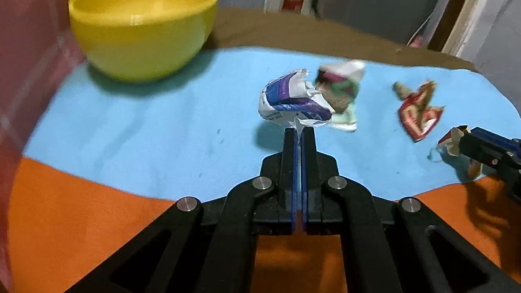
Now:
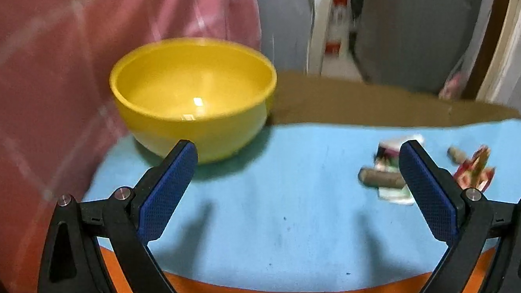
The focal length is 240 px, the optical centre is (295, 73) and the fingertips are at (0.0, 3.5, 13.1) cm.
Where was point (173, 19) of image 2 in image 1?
out of view
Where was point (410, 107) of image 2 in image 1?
[357, 42]
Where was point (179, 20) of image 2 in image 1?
out of view
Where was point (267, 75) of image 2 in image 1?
out of view
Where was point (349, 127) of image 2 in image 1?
[291, 53]
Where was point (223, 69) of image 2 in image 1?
out of view
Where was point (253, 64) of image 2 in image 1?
out of view
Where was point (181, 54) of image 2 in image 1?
out of view
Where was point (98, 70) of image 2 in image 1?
out of view
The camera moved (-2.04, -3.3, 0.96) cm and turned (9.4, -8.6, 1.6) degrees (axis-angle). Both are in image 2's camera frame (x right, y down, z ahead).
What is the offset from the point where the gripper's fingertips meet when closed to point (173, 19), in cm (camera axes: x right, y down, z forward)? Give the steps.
In image 1: out of view, so can't triangulate
Depth by eye ~ 26.5 cm
Right of the camera ~ -15.1 cm
Down from the camera ~ -6.7 cm
Offset = (right, down, depth) - fingertips = (-15.1, -6.7, 26.5) - (0.0, 3.5, 13.1) = (-15.1, -10.2, 13.4) cm
Would the fingertips close on that exact spot? no
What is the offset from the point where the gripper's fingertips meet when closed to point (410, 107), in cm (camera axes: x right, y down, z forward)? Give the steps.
In image 1: (357, 42)
Lens distortion: too large to triangulate
Depth by eye ~ 25.0 cm
Right of the camera ~ 13.1 cm
Down from the camera ~ 3.9 cm
Offset = (right, down, depth) - fingertips = (13.1, 3.9, 25.0) - (0.0, 3.5, 13.1) = (13.1, 0.4, 11.9) cm
Would the fingertips close on that exact spot? no
